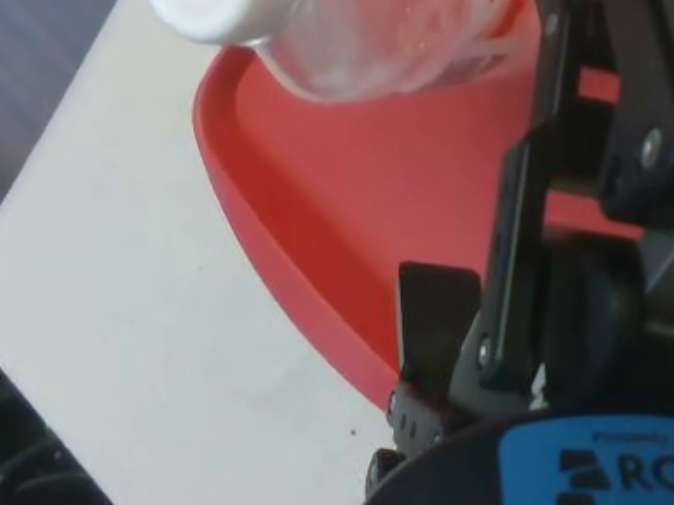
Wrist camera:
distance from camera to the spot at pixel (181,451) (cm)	58.8
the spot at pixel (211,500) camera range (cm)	58.4
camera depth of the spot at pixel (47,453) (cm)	144.3
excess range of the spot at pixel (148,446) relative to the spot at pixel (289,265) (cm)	11.2
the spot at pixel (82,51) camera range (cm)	58.8
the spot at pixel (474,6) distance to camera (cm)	28.3
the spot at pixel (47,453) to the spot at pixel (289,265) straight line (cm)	105.8
